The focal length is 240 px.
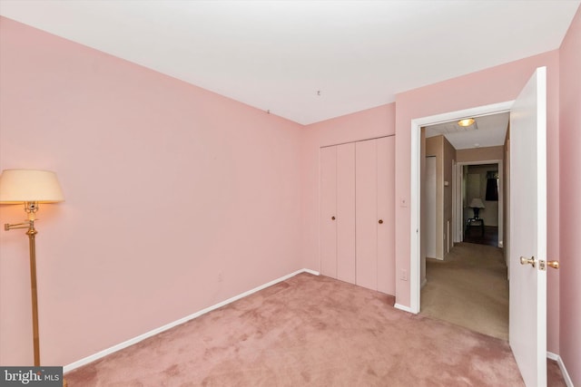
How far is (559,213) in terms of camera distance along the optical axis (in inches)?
72.3

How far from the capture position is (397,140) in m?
2.74

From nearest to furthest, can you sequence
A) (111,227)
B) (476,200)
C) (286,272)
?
(111,227) → (286,272) → (476,200)

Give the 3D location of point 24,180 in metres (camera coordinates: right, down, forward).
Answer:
(-1.59, -0.08, 1.44)

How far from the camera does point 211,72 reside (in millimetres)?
2279

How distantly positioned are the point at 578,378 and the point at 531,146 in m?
1.46

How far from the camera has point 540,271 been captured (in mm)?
1386

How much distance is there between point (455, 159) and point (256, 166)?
213 inches

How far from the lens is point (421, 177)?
3.12 meters

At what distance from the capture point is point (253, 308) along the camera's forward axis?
2729 millimetres

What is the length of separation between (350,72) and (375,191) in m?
1.54

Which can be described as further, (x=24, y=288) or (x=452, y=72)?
(x=452, y=72)

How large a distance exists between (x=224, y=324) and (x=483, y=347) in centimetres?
231

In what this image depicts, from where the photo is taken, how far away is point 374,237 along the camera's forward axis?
321 cm

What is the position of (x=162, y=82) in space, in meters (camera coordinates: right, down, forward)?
(-1.22, -1.07, 2.30)

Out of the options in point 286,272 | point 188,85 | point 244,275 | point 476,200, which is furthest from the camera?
point 476,200

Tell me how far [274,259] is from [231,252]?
0.78 metres

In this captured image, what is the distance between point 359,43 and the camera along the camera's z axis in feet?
6.05

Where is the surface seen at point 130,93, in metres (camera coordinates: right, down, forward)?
(-1.40, -0.87, 2.10)

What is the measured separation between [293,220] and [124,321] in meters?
2.38

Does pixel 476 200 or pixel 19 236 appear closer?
pixel 19 236

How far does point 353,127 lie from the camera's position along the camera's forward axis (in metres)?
3.38

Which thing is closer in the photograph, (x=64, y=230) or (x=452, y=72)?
(x=64, y=230)
